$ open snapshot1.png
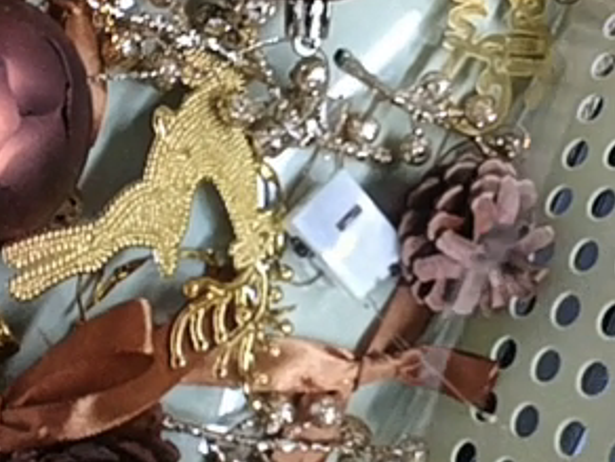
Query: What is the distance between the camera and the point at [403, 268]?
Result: roughly 18 centimeters
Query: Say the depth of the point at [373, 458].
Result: roughly 18 centimeters
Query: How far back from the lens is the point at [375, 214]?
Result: roughly 18 centimeters
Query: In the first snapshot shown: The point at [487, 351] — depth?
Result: roughly 19 centimeters
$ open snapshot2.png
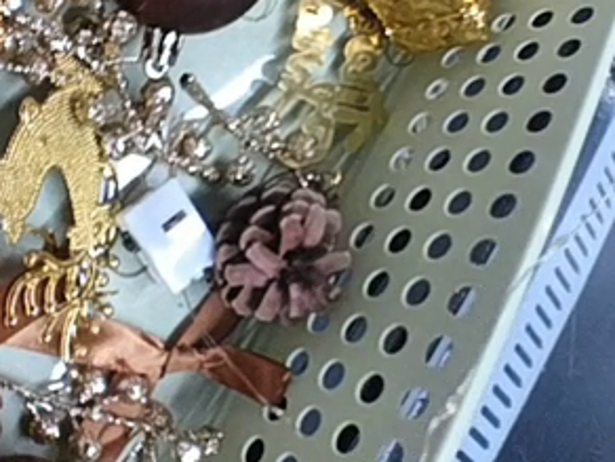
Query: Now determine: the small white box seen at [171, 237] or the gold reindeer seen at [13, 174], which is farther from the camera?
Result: the small white box
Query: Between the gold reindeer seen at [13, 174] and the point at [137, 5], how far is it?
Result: roughly 5 centimeters
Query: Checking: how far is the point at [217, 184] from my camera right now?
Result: roughly 21 centimeters
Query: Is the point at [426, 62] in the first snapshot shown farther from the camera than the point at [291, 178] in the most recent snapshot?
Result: no
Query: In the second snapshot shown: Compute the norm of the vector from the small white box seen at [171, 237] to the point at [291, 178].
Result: roughly 4 centimeters
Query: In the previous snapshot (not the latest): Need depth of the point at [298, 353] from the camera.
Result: roughly 17 centimeters
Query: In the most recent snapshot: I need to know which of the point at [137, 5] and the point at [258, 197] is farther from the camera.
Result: the point at [258, 197]
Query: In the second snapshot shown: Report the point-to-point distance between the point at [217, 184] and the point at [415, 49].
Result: roughly 8 centimeters
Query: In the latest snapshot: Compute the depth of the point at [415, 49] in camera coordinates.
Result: roughly 24 centimeters
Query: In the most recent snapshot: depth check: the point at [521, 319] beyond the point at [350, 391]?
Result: yes
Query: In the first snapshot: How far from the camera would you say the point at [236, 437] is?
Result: roughly 17 centimeters
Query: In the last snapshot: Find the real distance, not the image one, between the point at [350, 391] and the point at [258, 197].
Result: roughly 6 centimeters
